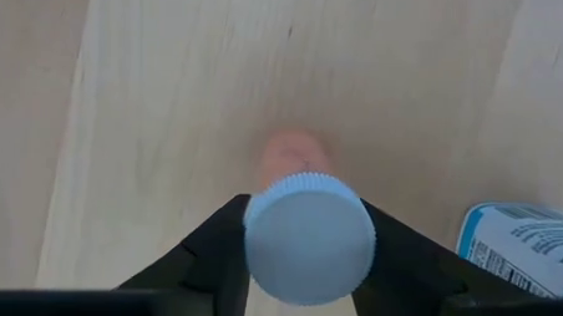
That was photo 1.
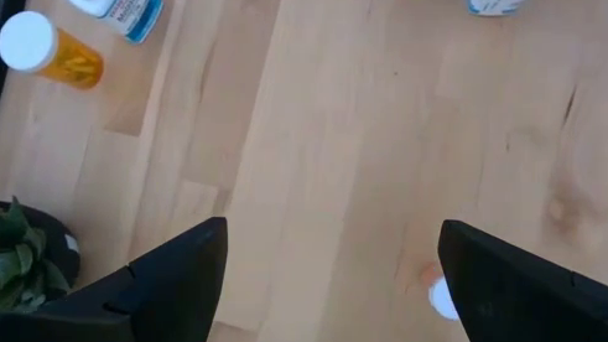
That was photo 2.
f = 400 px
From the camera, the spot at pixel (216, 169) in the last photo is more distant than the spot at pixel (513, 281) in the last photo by 10.3 in.
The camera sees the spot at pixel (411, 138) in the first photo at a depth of 5.5 in.
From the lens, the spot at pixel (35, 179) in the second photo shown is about 14.0 in away.
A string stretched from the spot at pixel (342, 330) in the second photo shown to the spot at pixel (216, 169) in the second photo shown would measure 6.5 in.
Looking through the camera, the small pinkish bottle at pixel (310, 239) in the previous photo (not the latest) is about 3.2 in away.
